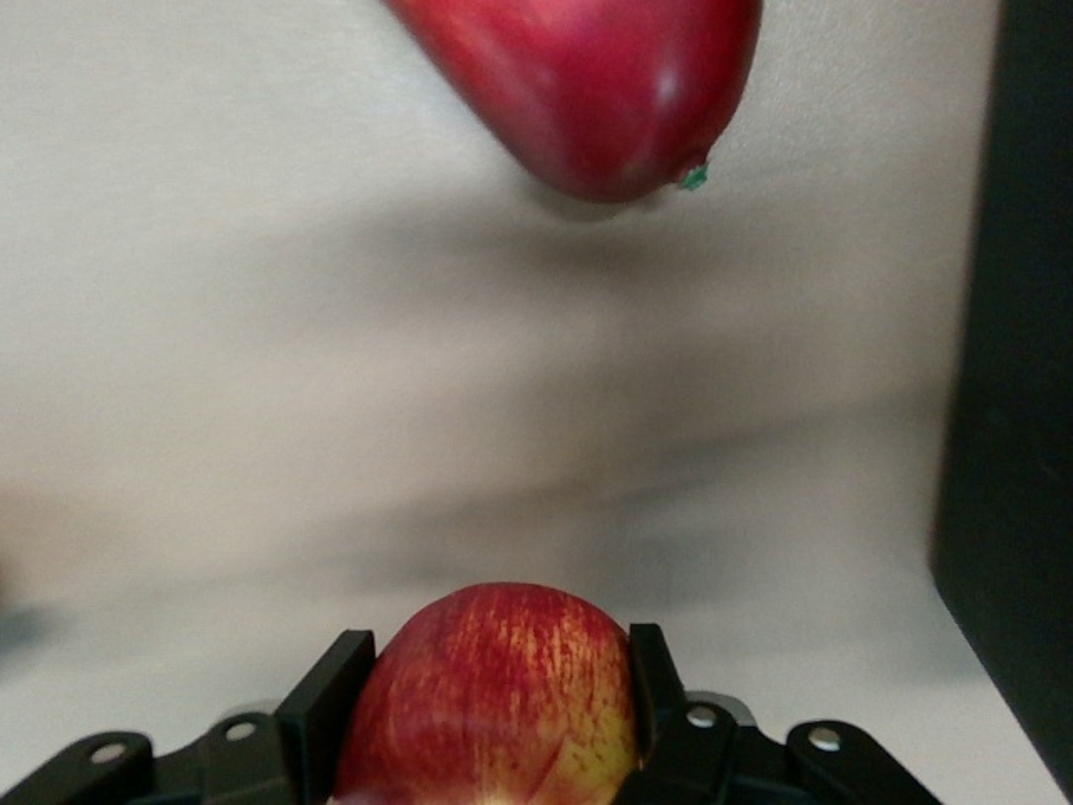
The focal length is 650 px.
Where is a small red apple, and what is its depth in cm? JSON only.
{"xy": [497, 700], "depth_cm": 12.1}
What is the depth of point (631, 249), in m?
0.162
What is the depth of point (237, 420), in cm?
18.3
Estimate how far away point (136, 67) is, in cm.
14.7
